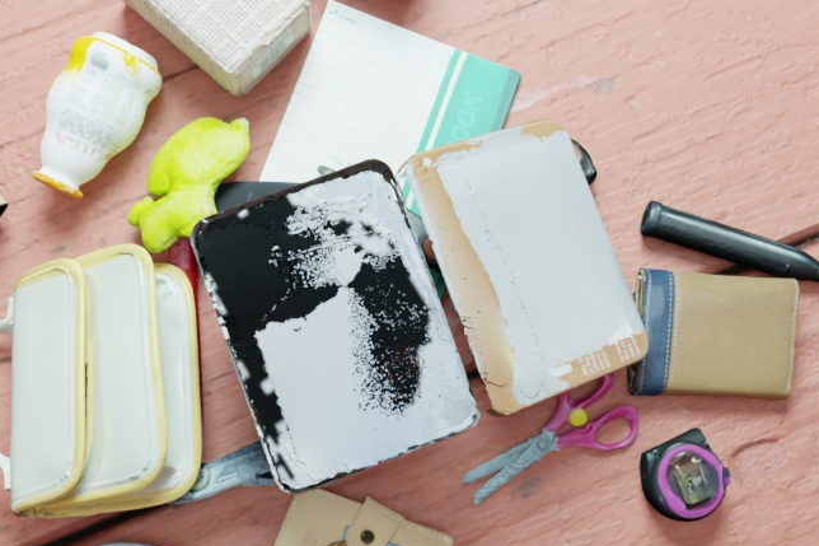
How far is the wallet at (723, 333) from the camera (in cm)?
81.7
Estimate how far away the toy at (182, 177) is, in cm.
78.8
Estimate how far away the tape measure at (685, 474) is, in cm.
80.3
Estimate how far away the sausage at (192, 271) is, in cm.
79.7
